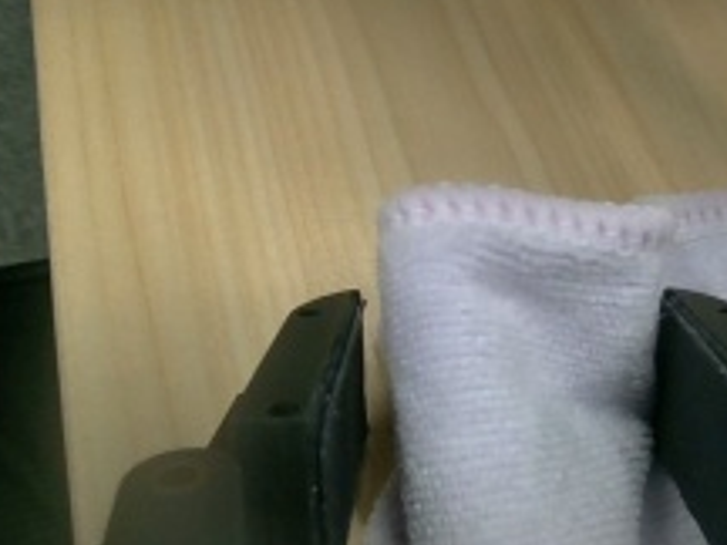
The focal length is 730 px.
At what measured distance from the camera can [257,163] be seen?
0.137m

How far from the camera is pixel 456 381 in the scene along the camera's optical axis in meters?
0.086

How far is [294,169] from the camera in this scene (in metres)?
0.136

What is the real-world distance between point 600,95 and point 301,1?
0.065 meters

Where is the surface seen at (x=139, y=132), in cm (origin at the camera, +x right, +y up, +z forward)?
(-4.1, 2.6, 14.2)

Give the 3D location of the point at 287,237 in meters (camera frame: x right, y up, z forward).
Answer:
(-0.013, 0.006, 0.129)

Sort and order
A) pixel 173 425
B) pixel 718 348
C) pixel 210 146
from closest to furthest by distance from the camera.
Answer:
pixel 718 348 → pixel 173 425 → pixel 210 146

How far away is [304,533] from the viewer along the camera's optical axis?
0.236 feet

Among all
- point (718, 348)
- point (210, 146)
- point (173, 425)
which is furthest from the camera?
point (210, 146)

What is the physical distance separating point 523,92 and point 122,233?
0.257ft

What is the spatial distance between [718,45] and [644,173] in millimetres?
38

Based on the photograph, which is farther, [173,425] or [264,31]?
[264,31]

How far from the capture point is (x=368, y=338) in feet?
0.366

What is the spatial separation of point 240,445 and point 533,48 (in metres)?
0.108

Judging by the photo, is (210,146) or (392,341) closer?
(392,341)

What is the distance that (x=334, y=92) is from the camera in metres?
0.145

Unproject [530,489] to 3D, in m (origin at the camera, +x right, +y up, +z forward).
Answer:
(0.020, -0.025, 0.083)

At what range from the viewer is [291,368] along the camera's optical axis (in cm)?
8.1

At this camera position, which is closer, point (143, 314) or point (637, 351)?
point (637, 351)

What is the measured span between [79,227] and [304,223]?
39 millimetres

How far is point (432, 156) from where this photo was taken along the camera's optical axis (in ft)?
0.446

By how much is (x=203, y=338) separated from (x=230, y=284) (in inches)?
0.41

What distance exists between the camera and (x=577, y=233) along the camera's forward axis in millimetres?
93
